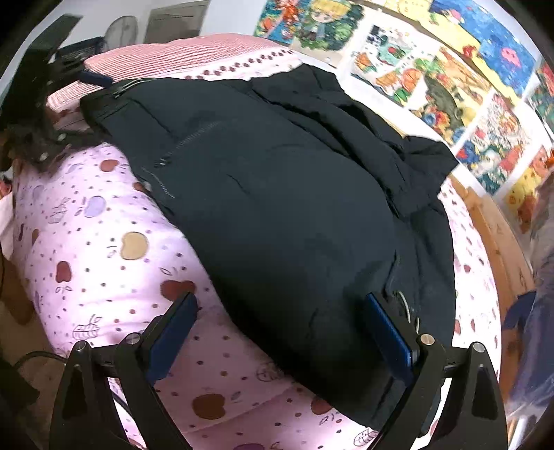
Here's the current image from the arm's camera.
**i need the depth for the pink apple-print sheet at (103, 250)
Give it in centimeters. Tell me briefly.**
The camera is separated from the pink apple-print sheet at (103, 250) by 9.8 cm.

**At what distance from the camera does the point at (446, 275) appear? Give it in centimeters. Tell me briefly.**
From the lens, the point at (446, 275) is about 18.0 cm away.

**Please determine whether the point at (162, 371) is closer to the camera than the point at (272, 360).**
yes

